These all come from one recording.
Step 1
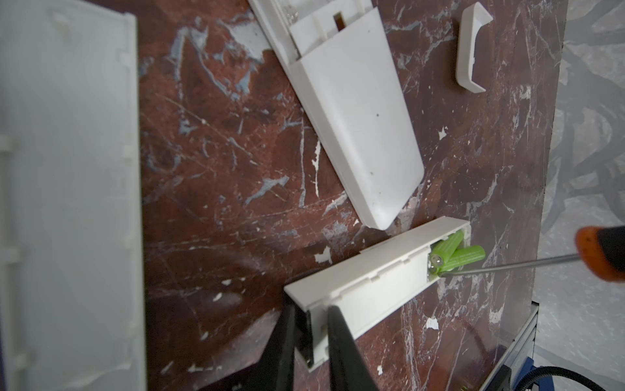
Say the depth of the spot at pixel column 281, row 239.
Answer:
~10.3 cm.
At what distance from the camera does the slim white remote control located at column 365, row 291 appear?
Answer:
~10.6 cm.
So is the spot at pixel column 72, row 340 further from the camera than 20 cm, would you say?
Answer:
No.
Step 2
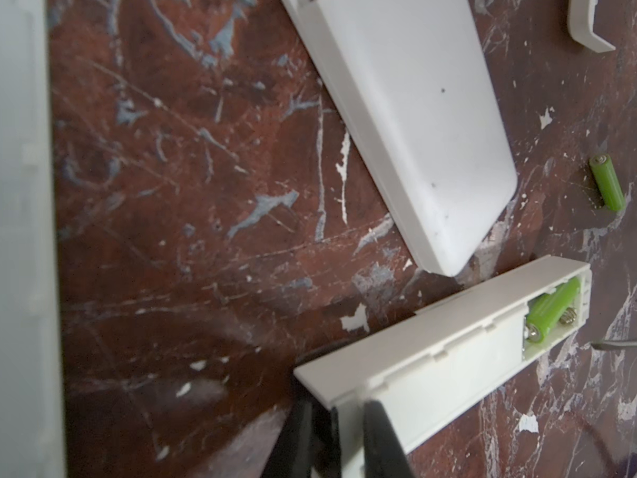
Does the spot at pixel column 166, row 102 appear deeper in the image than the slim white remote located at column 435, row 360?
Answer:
No.
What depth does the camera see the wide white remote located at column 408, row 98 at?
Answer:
~9.5 cm.
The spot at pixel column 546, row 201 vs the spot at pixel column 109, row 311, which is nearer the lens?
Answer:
The spot at pixel column 109, row 311.
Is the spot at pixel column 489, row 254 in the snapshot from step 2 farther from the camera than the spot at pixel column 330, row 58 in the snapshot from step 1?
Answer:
Yes.
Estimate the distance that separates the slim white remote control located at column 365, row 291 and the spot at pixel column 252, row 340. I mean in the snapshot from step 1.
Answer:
~5.7 cm.
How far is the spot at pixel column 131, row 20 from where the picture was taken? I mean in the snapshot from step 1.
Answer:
~6.5 cm.
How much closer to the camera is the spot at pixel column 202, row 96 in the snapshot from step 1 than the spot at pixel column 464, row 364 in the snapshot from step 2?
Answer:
3.5 cm.
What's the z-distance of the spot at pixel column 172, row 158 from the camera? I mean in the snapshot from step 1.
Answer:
~7.6 cm.
